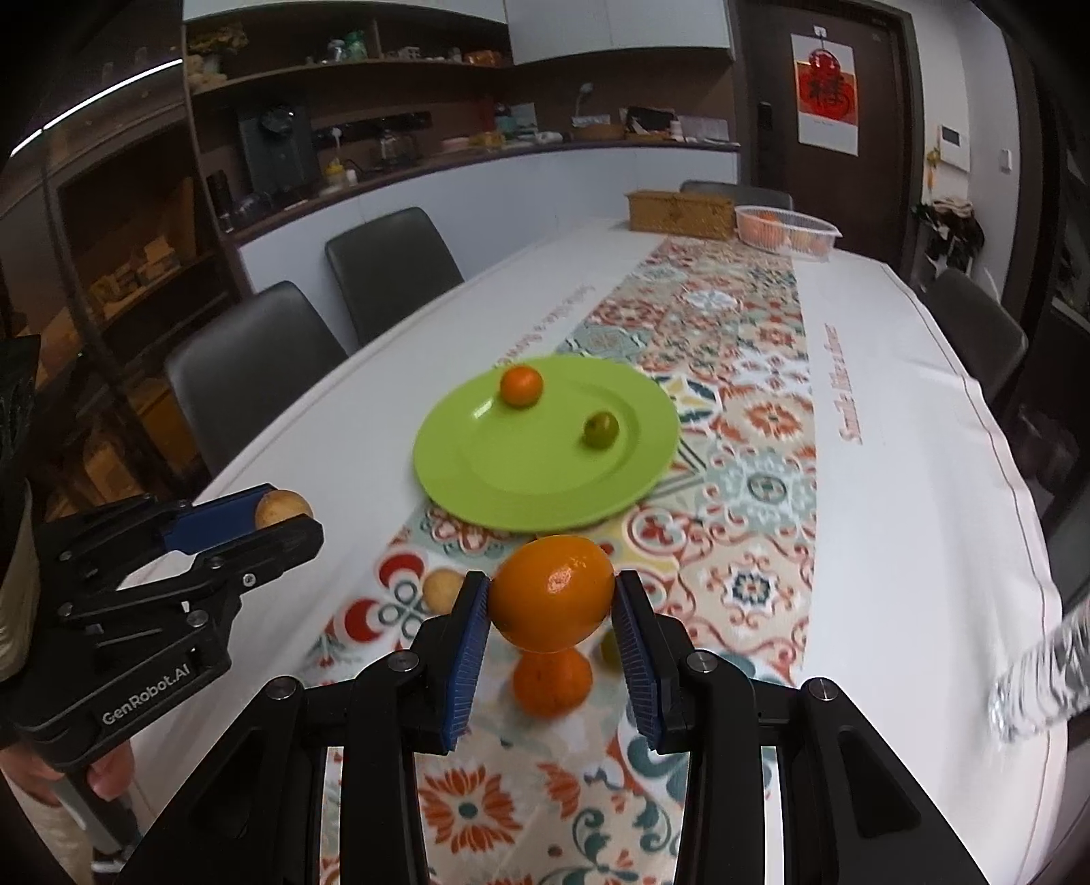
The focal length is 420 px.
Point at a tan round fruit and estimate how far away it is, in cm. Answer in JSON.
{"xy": [278, 505], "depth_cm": 13.8}
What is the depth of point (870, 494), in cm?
27.2
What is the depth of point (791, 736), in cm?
6.2
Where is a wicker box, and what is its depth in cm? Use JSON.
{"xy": [706, 216], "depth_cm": 81.0}
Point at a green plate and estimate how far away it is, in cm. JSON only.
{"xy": [497, 465], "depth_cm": 34.1}
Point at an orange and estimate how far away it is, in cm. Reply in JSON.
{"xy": [550, 594], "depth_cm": 10.7}
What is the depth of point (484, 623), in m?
0.110
